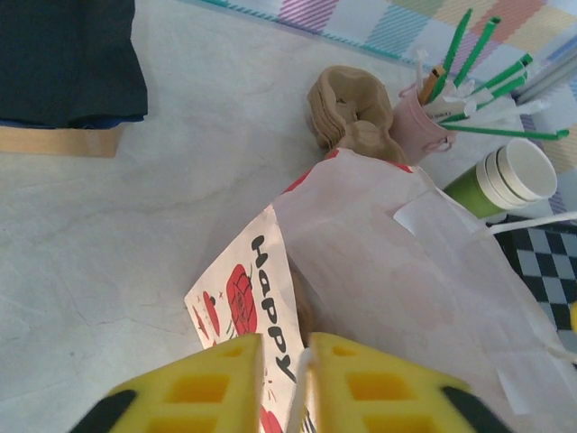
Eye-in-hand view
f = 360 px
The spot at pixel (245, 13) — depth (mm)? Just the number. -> 599
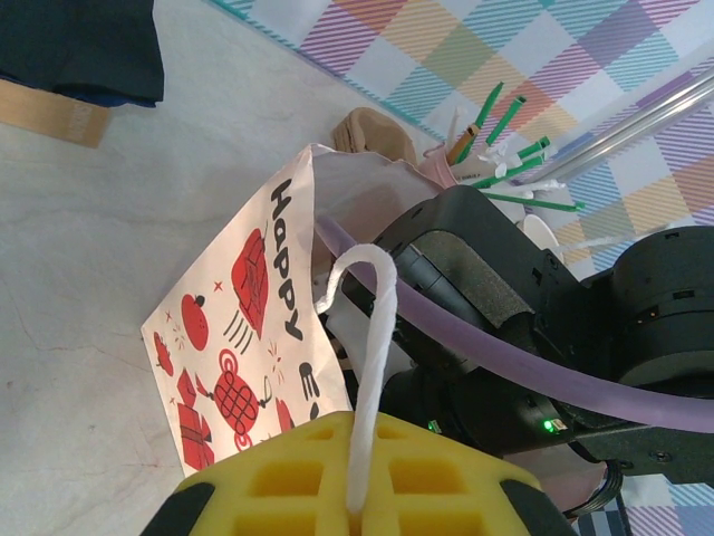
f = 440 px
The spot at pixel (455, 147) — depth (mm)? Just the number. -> 537
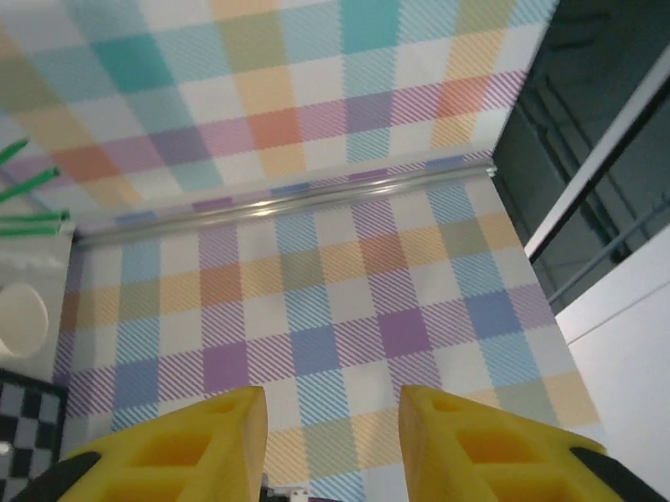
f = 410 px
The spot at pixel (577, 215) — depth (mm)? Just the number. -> 2689
